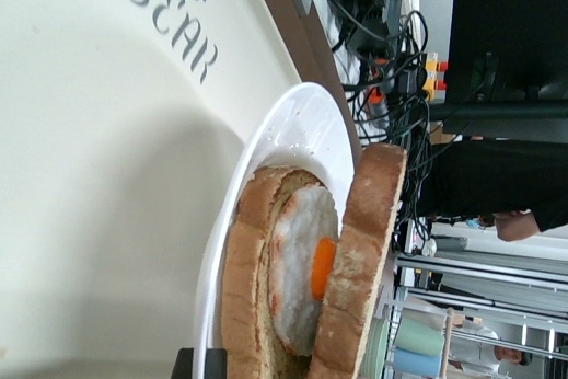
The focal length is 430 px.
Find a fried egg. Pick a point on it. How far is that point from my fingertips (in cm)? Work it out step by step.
Where the fingertips would meet: pixel (201, 373), depth ≈ 16.4 cm
Fried egg: pixel (296, 274), depth ≈ 20.1 cm
Forward = object depth - fingertip depth = 20.1 - 16.4 = 3.7 cm
Right of the fingertips ≈ 4.3 cm
Down from the fingertips ≈ -3.3 cm
Total distance = √(forward² + right² + down²) = √(3.7² + 4.3² + (-3.3)²) = 6.6 cm
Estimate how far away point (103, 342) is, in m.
0.197
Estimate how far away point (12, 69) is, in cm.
14.6
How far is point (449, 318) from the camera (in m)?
1.042
